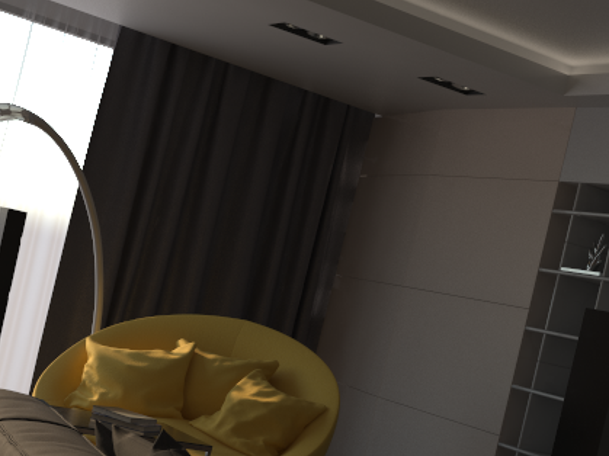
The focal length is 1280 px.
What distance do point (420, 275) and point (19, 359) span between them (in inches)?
99.3

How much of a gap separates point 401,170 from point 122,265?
1873 mm

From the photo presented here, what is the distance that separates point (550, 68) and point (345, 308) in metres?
2.53

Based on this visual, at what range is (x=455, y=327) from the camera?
7329 mm

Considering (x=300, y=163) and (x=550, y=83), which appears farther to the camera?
(x=300, y=163)

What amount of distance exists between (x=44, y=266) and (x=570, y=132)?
10.7ft

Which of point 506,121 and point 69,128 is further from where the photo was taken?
point 69,128

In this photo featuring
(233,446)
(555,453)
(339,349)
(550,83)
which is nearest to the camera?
(555,453)

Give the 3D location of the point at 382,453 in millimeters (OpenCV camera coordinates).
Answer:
(473, 1363, 7631)

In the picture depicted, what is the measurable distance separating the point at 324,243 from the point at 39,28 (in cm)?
233

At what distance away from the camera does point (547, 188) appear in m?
6.95

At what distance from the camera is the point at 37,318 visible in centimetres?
787

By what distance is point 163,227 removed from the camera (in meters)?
7.99

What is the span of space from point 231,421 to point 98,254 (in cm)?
144

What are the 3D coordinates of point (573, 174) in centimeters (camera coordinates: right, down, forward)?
(142, -27, 680)

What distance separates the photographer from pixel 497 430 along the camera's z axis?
683cm

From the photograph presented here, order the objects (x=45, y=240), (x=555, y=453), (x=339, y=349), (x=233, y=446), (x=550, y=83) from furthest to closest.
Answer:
(x=339, y=349) > (x=45, y=240) > (x=550, y=83) > (x=233, y=446) > (x=555, y=453)

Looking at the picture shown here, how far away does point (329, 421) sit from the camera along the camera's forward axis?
6053mm

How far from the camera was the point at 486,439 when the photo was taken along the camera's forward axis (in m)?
6.89

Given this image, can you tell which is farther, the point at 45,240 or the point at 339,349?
the point at 339,349

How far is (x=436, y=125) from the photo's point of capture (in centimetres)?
793

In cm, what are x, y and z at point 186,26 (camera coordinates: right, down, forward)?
(-65, -110, 714)

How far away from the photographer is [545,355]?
6707 mm
